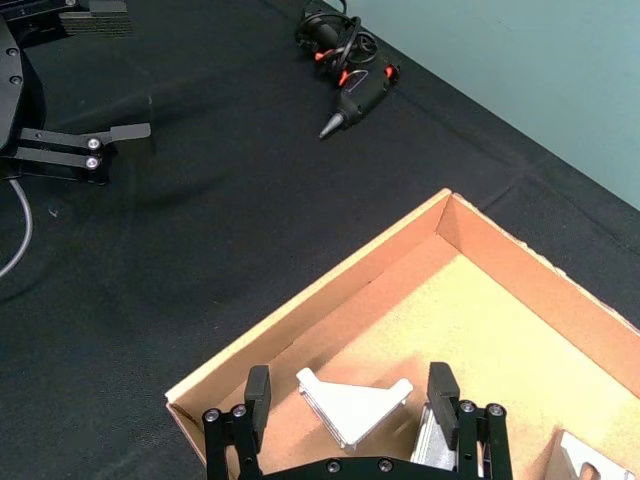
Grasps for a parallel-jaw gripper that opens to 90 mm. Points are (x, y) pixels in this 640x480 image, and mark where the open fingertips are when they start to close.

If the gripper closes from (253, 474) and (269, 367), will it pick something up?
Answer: No

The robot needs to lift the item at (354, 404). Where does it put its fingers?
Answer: [[345, 477], [349, 377]]

